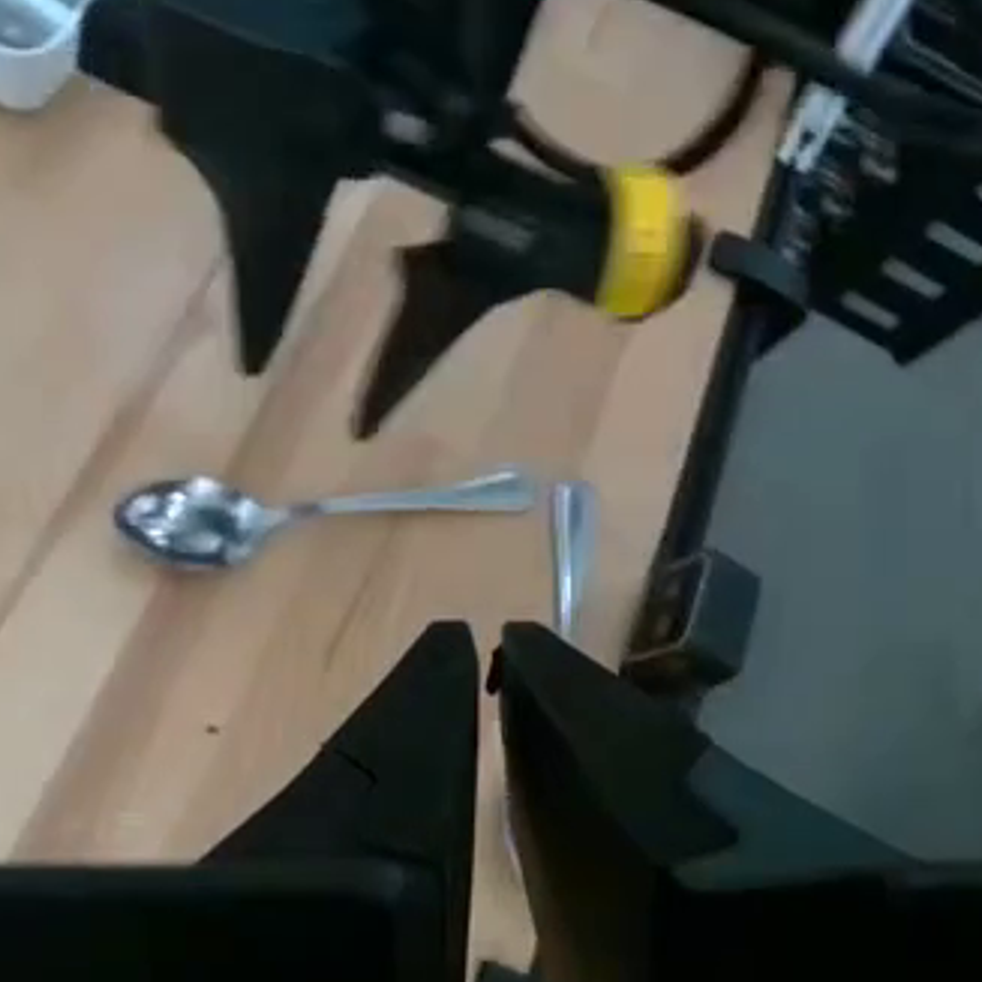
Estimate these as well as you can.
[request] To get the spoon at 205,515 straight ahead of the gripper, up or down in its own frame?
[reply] down
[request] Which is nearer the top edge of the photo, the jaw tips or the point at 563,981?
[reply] the jaw tips
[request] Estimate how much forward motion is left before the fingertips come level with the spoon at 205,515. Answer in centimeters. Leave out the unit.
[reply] 25.0
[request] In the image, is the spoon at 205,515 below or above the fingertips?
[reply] above
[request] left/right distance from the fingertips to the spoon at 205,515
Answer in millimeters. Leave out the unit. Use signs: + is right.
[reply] -80
